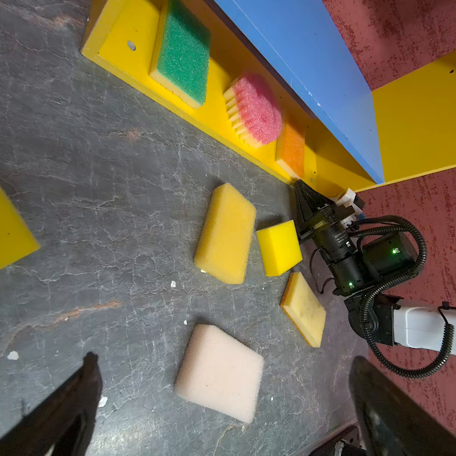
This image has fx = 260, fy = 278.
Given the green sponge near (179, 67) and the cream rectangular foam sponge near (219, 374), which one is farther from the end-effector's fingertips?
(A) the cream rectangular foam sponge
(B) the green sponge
B
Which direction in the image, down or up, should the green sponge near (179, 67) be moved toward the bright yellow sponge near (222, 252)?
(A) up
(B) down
B
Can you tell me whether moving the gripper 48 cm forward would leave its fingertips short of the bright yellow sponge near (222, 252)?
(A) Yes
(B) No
B
